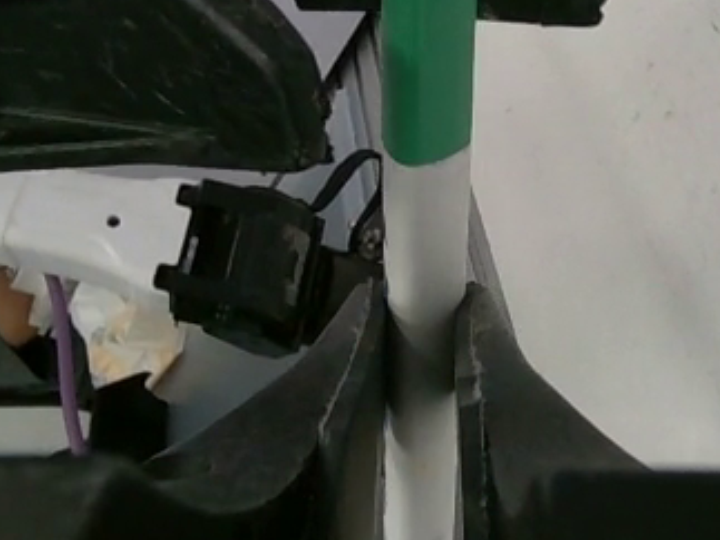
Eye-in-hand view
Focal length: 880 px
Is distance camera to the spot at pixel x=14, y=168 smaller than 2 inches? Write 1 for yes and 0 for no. 0
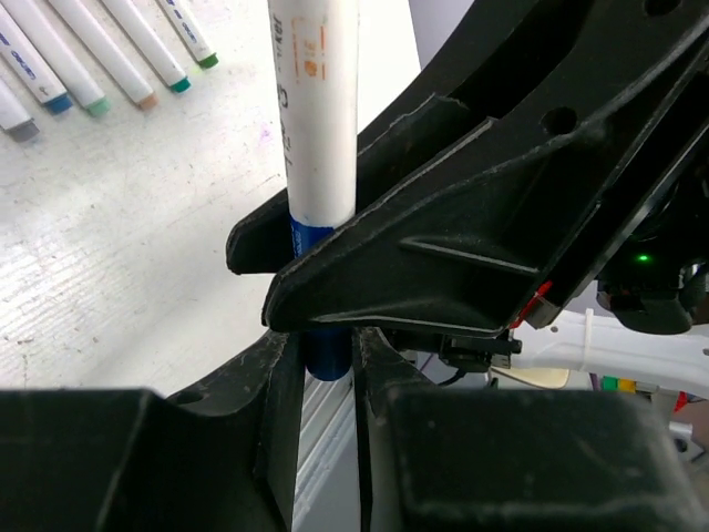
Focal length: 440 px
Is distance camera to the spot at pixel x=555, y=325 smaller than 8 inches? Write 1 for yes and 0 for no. 0
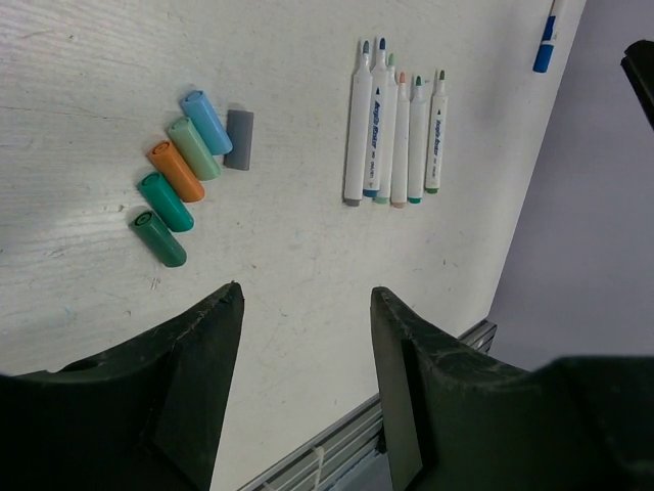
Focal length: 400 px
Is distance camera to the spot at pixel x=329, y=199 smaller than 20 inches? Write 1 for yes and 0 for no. 1
